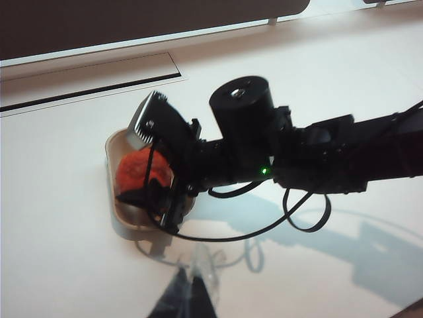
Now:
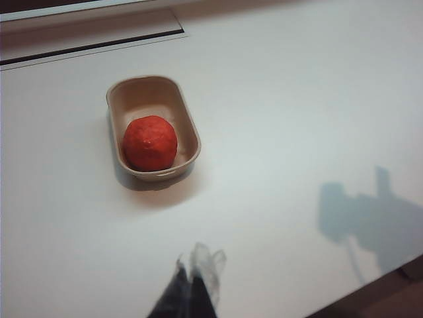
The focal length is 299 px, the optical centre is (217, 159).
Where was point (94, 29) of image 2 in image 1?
[94, 73]
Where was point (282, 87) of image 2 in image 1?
hidden
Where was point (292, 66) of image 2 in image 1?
hidden
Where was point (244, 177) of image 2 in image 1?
[239, 226]
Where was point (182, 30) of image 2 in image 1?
[179, 74]
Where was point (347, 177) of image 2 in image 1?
[340, 225]
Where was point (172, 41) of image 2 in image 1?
[169, 85]
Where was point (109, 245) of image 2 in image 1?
[105, 301]
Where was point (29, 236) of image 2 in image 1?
[26, 292]
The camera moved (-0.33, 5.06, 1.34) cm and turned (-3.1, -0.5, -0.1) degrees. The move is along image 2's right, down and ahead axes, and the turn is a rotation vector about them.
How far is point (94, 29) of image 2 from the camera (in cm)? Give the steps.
In image 1: (94, 73)
Lens distortion: small
Without the rotation = (94, 73) rotated by (3.1, 0.5, 0.1) degrees = (95, 55)
Shift in y = 55 − 29 = 26 px
Pixels from centre = 55 − 159 = -104 px
Depth = (focal length × move down − pixels from centre × move ahead) / shift = (299 × 5.06 − (-104) × 1.34) / 26 = (1512.94 − (-139.36)) / 26 = 1652.3 / 26 = 63.5 cm
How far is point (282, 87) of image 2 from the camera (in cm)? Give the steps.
In image 1: hidden, so can't triangulate
Depth ≈ 57.2 cm
